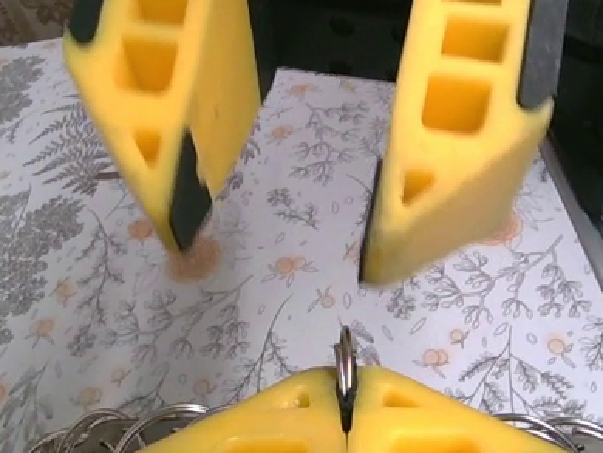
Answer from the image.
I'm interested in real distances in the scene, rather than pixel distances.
The spot at <361, 31> lies at a distance from the spot at <238, 452> of about 111 millimeters.
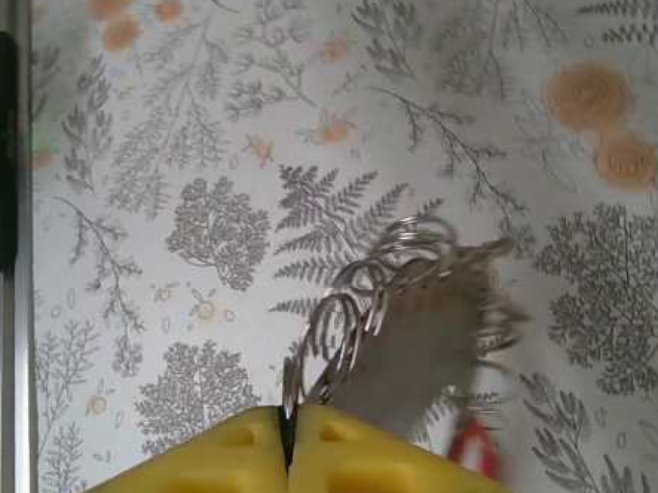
The spot at <320, 265> lies at a distance from the spot at <560, 314> of about 112 millimeters.
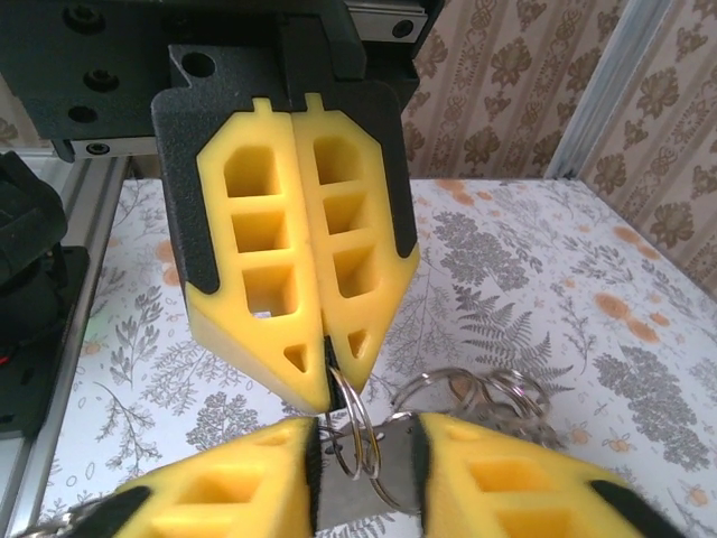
The spot at <143, 483> lies at a distance from the spot at <370, 166> of about 72 millimeters.
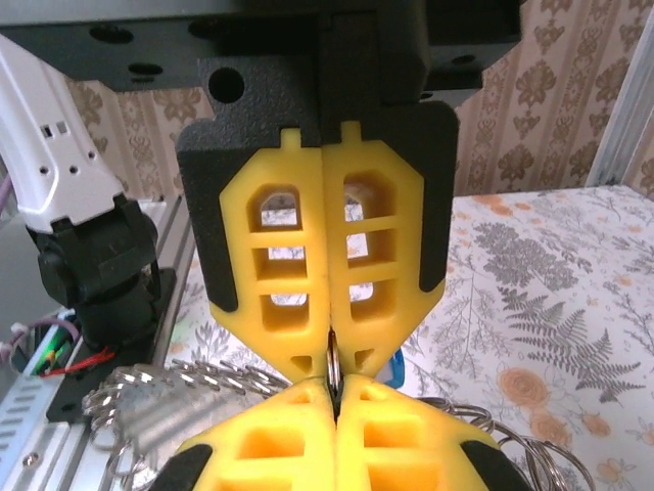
The spot at <120, 425> lies at a distance from the spot at <22, 448> of about 74 millimeters.
